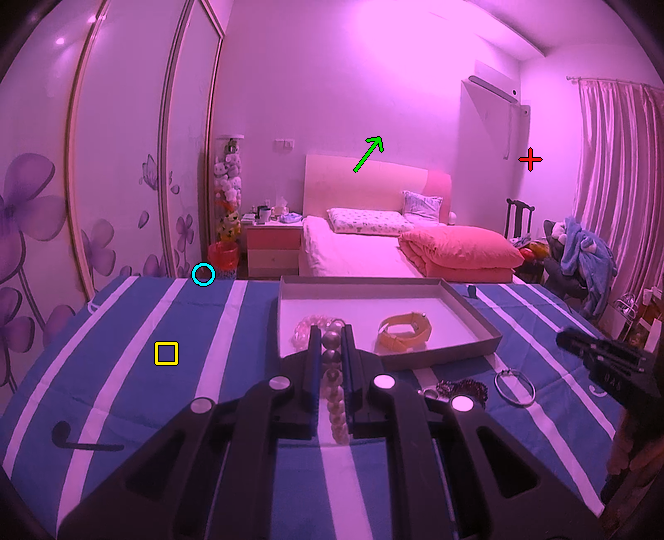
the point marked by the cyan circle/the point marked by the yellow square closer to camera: the point marked by the yellow square
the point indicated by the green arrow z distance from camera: 2.12 metres
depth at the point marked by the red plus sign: 2.19 metres
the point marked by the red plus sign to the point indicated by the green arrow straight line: 2.01 metres
